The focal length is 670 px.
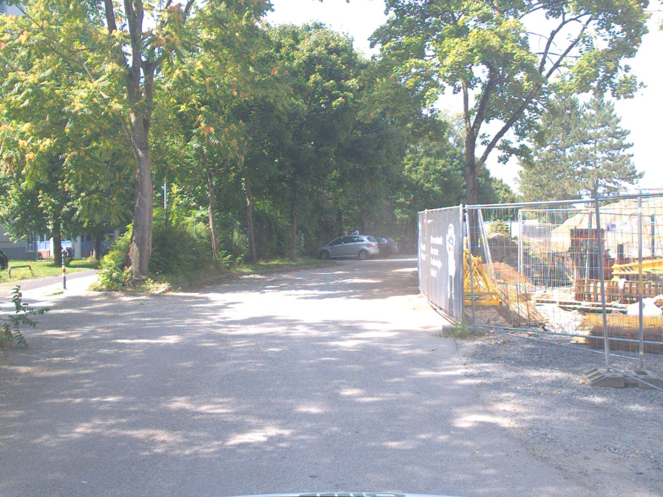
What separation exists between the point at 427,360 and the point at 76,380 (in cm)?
413

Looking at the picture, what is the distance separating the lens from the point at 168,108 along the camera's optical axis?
762 inches

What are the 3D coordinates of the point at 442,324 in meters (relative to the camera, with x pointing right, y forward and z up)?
(1.91, 11.55, -1.25)

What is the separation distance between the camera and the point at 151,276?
17.6 meters

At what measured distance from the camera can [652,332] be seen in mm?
9298

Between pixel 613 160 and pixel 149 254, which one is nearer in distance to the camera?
pixel 149 254

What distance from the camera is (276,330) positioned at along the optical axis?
1103 cm

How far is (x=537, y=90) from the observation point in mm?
17580

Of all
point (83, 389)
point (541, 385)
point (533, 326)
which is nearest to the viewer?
point (83, 389)

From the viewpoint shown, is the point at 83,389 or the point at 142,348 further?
the point at 142,348

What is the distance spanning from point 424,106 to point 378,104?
1.23 m

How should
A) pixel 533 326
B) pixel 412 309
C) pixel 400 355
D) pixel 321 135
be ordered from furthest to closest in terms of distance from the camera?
pixel 321 135
pixel 412 309
pixel 533 326
pixel 400 355

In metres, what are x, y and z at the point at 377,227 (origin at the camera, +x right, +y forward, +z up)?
(4.24, 62.19, 1.80)

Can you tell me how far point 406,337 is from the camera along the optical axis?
10.2 metres

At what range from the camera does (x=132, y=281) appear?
17268 mm

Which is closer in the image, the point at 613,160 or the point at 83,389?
the point at 83,389

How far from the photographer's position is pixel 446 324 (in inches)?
428

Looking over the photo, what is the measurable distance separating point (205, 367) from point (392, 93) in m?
11.7

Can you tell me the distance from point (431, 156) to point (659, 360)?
61.5 meters

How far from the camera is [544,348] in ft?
30.9

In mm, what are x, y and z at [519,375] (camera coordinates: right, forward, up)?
(2113, 7573, -1360)

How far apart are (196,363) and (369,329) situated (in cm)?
376

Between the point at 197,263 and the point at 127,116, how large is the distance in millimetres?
6294
